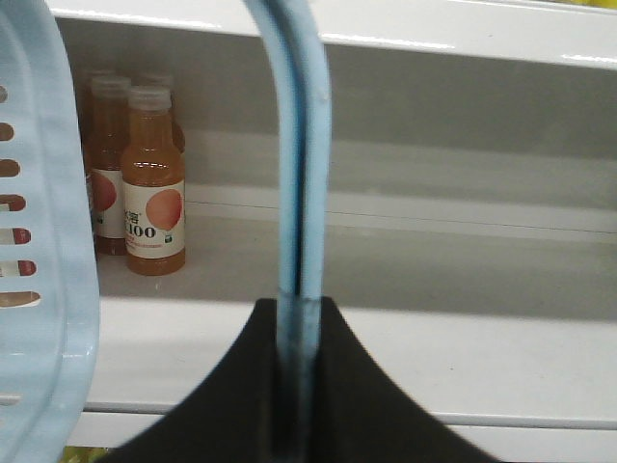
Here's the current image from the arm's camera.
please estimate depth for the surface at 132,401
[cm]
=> About 39.2 cm
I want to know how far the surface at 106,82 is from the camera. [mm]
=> About 511 mm
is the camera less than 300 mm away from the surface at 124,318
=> No
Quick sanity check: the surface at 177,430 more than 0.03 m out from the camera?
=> Yes
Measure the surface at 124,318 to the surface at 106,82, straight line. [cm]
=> About 25.0 cm
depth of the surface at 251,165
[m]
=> About 0.666 m
